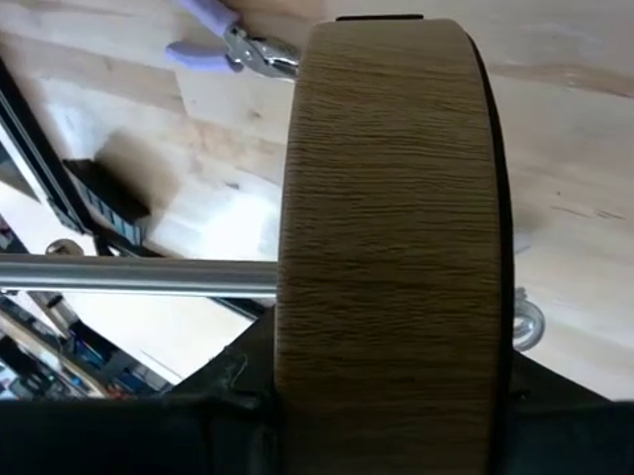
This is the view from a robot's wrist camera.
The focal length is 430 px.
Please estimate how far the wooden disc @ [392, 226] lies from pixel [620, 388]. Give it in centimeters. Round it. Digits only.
38

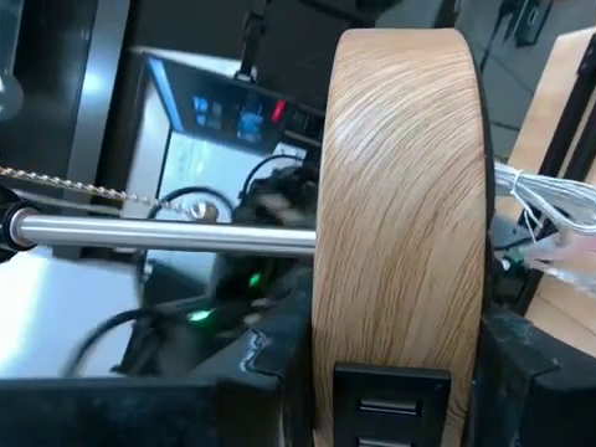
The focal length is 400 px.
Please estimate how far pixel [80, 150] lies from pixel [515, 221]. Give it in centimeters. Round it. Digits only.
292

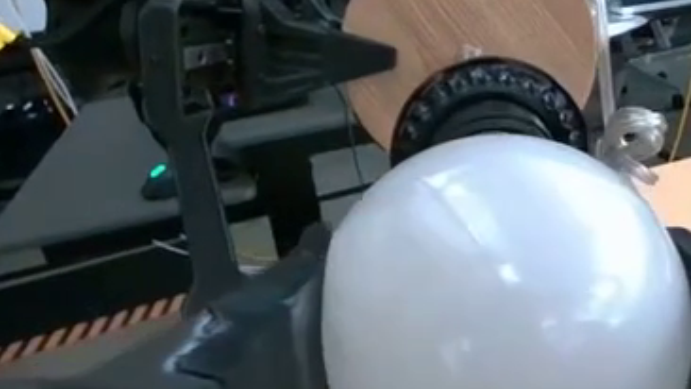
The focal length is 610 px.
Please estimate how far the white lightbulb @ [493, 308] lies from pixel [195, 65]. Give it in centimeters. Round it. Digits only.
25

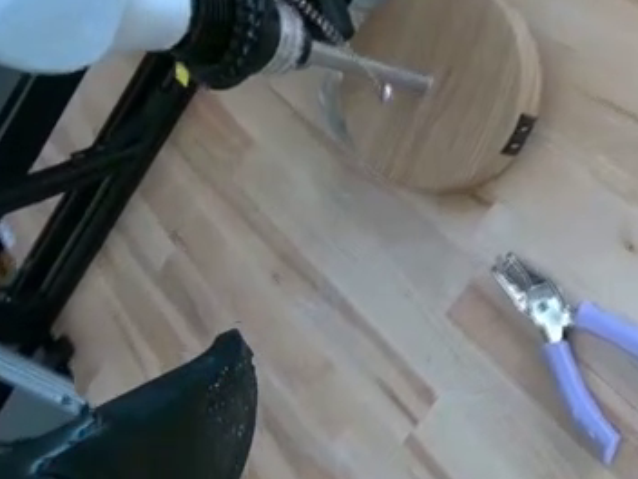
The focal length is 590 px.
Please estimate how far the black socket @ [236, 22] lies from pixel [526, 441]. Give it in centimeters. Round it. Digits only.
29

